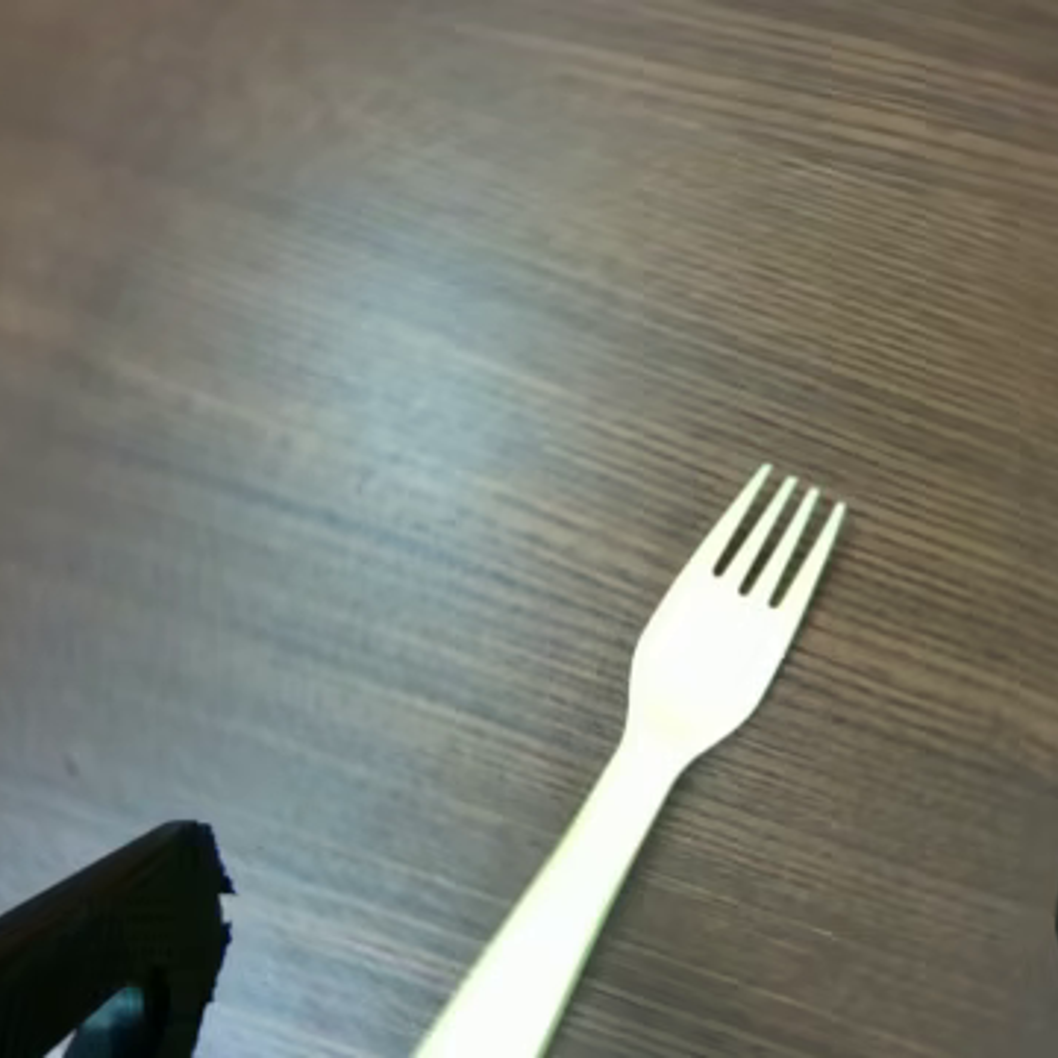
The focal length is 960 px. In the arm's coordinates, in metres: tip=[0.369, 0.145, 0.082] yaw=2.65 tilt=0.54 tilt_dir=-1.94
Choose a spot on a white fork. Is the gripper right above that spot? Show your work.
White fork: pixel (718, 633)
Where the gripper would land: (676, 743)
Gap right in the picture ≈ 0.009 m
Gap up in the picture ≈ 0.022 m
Picture right, in the arm's axes = (cos(yaw), sin(yaw)) = (cos(2.65), sin(2.65)) = (-0.882, 0.472)
Picture up, in the arm's axes = (-sin(yaw), cos(yaw)) = (-0.472, -0.882)
Move = gap right × picture right + gap up × picture up = 0.009 × (-0.882, 0.472) + 0.022 × (-0.472, -0.882) = (-0.018, -0.015) m
Goal = tip + move = (0.369, 0.145) + (-0.018, -0.015) = (0.351, 0.130) m
Length of the move = √((-0.018)² + (-0.015)²) = 0.023 m
Lined up (within 0.02 m)? 0.023 ≥ 0.02, so no
